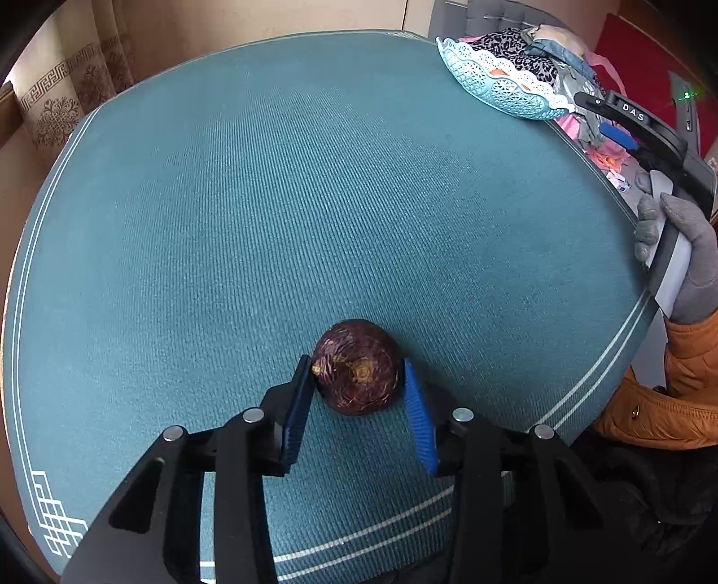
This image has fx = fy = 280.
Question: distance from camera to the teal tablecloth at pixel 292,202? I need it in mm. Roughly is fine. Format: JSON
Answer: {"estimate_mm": 156}

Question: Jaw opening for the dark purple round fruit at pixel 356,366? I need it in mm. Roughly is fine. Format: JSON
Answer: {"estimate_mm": 39}

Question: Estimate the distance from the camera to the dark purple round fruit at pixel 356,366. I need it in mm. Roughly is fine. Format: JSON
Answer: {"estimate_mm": 112}

